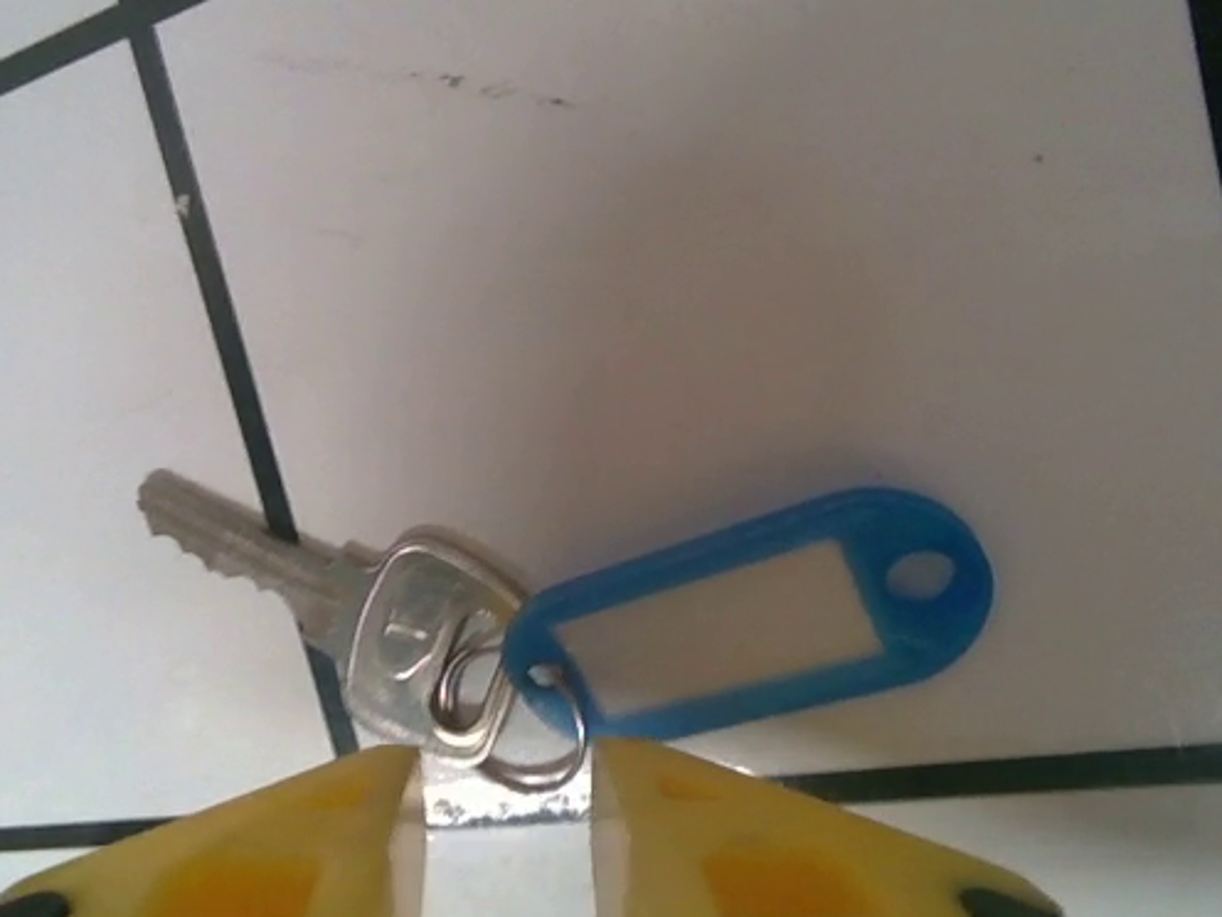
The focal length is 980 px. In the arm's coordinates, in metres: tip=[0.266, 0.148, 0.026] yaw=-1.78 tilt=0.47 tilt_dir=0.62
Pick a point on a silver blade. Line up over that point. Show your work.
Silver blade: pixel (316, 575)
Going straight down, the gripper lands at: (561, 715)
Offset right in the image ≈ -0.031 m
Offset up in the image ≈ 0.014 m
Image right, in the arm's axes = (cos(yaw), sin(yaw)) = (cos(-1.78), sin(-1.78)) = (-0.208, -0.978)
Image up, in the arm's axes = (-sin(yaw), cos(yaw)) = (0.978, -0.208)
Move = offset right × image right + offset up × image up = -0.031 × (-0.208, -0.978) + 0.014 × (0.978, -0.208) = (0.020, 0.027) m
New position = tip + move = (0.266, 0.148) + (0.020, 0.027) = (0.286, 0.175) m
Distance to move = √(0.020² + 0.027²) = 0.034 m
Lined up before the move (within 0.02 m)? 0.034 ≥ 0.02, so no
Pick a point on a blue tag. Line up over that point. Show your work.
Blue tag: pixel (841, 595)
Going straight down, the gripper lands at: (561, 715)
Offset right in the image ≈ 0.029 m
Offset up in the image ≈ 0.016 m
Image right, in the arm's axes = (cos(yaw), sin(yaw)) = (cos(-1.78), sin(-1.78)) = (-0.208, -0.978)
Image up, in the arm's axes = (-sin(yaw), cos(yaw)) = (0.978, -0.208)
Move = offset right × image right + offset up × image up = 0.029 × (-0.208, -0.978) + 0.016 × (0.978, -0.208) = (0.010, -0.032) m
New position = tip + move = (0.266, 0.148) + (0.010, -0.032) = (0.276, 0.116) m
Distance to move = √(0.010² + (-0.032)²) = 0.034 m
Lined up before the move (within 0.02 m)? 0.034 ≥ 0.02, so no
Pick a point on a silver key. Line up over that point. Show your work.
Silver key: pixel (385, 617)
Going straight down, the gripper lands at: (561, 715)
Offset right in the image ≈ -0.021 m
Offset up in the image ≈ 0.010 m
Image right, in the arm's axes = (cos(yaw), sin(yaw)) = (cos(-1.78), sin(-1.78)) = (-0.208, -0.978)
Image up, in the arm's axes = (-sin(yaw), cos(yaw)) = (0.978, -0.208)
Move = offset right × image right + offset up × image up = -0.021 × (-0.208, -0.978) + 0.010 × (0.978, -0.208) = (0.014, 0.018) m
New position = tip + move = (0.266, 0.148) + (0.014, 0.018) = (0.280, 0.166) m
Distance to move = √(0.014² + 0.018²) = 0.023 m
Lined up before the move (within 0.02 m)? 0.023 ≥ 0.02, so no
